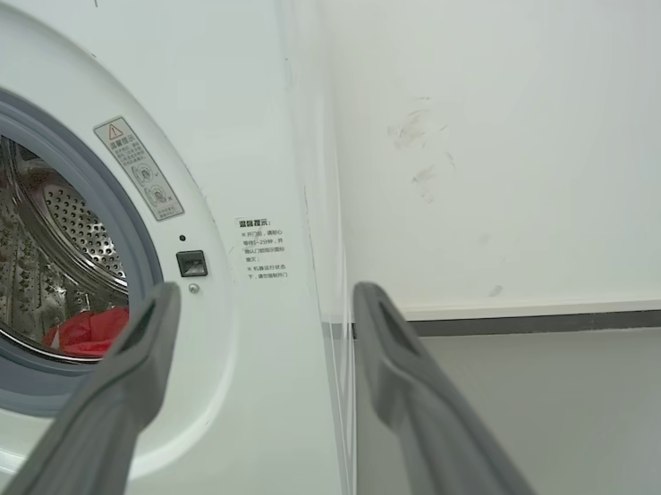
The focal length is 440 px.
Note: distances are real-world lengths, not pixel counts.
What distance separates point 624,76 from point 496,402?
23.48 inches

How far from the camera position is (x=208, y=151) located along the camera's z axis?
0.922 ft

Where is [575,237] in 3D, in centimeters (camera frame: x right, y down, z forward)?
(46.4, -1.9, 91.8)

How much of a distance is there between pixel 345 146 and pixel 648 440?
0.695 metres

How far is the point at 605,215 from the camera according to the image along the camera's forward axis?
0.901 m

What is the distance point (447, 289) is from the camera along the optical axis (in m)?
0.972

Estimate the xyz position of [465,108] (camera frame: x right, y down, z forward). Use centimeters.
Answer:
(23.6, -24.8, 84.1)

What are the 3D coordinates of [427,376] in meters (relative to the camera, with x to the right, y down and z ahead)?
(0.017, 0.024, 0.082)

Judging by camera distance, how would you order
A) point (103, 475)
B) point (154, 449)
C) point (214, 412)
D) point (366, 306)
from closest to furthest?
point (103, 475)
point (366, 306)
point (214, 412)
point (154, 449)

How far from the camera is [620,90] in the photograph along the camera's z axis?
2.697 ft

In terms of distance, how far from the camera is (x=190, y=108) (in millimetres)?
271

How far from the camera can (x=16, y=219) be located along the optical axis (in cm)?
70.2

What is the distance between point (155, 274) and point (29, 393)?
236mm

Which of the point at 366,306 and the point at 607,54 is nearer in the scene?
the point at 366,306

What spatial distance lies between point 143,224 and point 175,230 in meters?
0.028

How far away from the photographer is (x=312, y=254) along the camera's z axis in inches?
12.26

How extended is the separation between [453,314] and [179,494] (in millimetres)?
705

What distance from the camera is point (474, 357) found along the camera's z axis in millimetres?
955

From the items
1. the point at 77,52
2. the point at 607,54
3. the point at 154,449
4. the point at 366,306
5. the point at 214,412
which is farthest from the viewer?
the point at 607,54

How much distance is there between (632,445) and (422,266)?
0.450m

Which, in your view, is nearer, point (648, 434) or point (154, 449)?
point (154, 449)

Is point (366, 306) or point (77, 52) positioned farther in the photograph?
point (77, 52)

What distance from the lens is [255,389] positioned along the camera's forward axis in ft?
1.175
